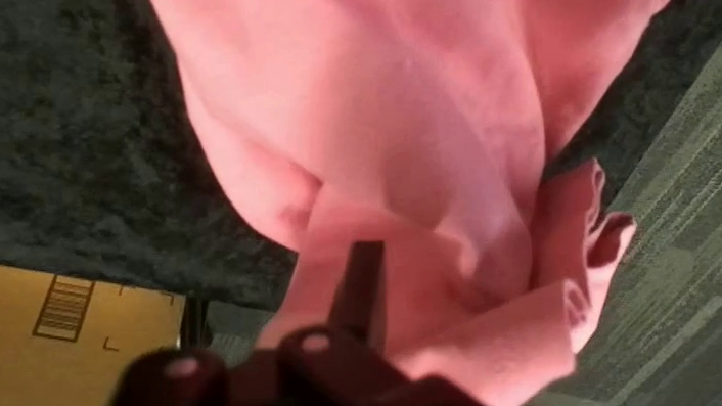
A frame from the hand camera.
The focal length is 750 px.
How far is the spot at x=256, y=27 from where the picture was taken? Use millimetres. 176 mm
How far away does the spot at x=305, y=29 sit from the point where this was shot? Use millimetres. 171 mm
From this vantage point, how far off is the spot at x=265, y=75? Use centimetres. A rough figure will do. 18 cm
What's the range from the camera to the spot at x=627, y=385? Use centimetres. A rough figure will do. 188 cm
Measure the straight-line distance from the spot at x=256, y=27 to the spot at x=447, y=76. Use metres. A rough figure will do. 0.05 m
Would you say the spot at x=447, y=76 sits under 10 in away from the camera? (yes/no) Yes
